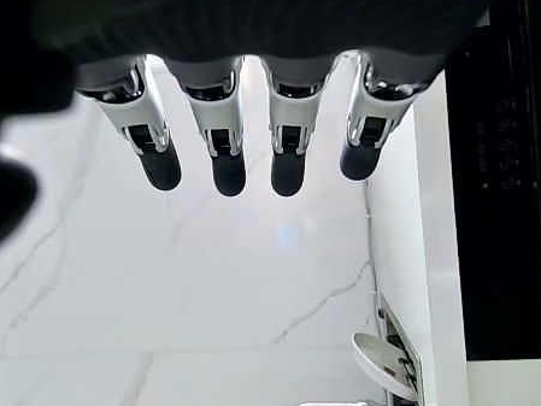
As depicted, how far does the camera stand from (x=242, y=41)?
0.067m

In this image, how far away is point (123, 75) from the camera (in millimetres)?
97

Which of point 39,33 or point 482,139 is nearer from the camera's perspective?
point 39,33

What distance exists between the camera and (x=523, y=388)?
1.851 ft

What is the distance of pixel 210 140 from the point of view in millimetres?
141

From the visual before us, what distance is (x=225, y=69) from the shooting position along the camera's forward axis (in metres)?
0.085

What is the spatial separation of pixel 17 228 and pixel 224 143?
0.080 m

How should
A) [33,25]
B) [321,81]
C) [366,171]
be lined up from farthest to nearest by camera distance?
1. [366,171]
2. [321,81]
3. [33,25]

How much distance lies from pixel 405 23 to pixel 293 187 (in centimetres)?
11.3

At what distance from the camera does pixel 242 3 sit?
0.195 ft

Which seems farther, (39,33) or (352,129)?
(352,129)

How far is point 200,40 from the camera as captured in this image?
65 mm

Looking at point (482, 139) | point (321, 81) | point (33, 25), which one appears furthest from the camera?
point (482, 139)

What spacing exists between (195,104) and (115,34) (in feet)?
0.185

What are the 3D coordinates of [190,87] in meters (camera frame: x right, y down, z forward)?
(-0.020, -0.029, 0.095)

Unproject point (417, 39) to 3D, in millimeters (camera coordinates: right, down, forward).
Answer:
(26, -29, 70)

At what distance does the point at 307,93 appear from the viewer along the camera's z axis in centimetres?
11.2

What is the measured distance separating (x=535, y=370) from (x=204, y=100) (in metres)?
0.655

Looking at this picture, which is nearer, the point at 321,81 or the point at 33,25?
the point at 33,25

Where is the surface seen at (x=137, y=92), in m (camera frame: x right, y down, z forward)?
(-0.039, -0.032, 0.110)

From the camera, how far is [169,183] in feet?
0.527

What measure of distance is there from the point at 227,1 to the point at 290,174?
110 mm

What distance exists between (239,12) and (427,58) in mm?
41
